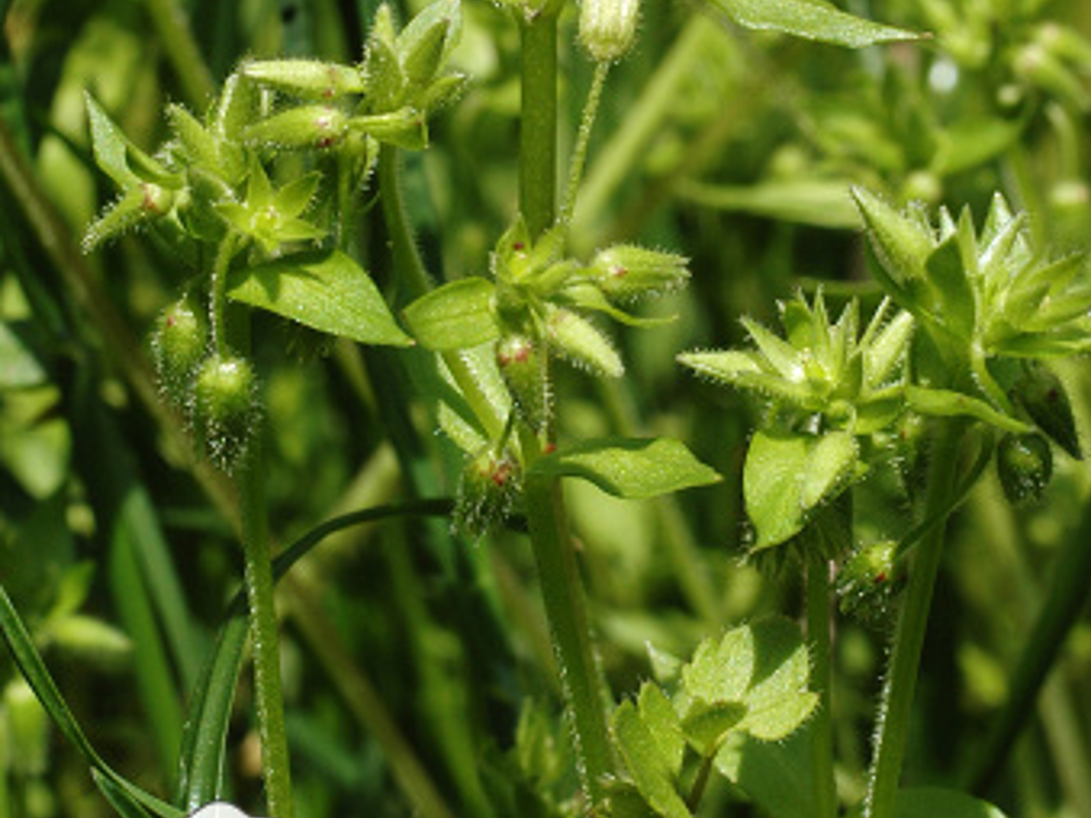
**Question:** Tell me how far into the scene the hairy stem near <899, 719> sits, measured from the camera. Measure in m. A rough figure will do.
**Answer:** 0.16 m

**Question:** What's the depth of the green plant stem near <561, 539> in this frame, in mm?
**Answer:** 166 mm

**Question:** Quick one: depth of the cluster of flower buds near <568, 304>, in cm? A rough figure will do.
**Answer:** 16 cm

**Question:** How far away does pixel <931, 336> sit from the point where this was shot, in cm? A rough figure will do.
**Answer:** 16 cm

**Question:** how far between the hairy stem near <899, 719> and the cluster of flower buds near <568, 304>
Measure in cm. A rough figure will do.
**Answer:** 3 cm

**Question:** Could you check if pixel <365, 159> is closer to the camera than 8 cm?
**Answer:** nope

